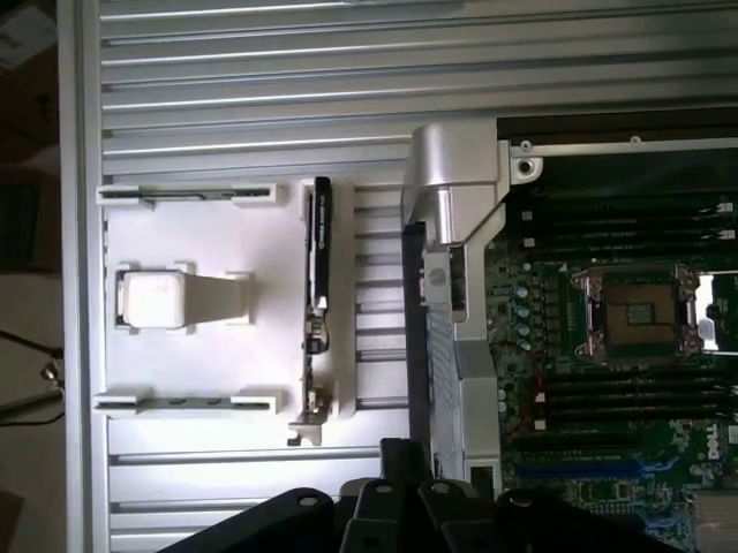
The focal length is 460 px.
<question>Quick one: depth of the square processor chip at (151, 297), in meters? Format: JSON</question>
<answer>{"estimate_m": 0.231}</answer>
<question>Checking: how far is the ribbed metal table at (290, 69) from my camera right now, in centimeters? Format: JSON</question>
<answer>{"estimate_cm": 38.9}</answer>
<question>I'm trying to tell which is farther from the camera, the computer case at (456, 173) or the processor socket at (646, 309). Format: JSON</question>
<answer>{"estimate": "processor socket"}</answer>
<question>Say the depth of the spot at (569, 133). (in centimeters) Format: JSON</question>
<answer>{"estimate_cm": 20.7}</answer>
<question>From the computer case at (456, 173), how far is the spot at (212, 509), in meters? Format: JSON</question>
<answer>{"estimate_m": 0.340}</answer>
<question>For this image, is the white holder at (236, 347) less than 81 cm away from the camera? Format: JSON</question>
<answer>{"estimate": true}</answer>
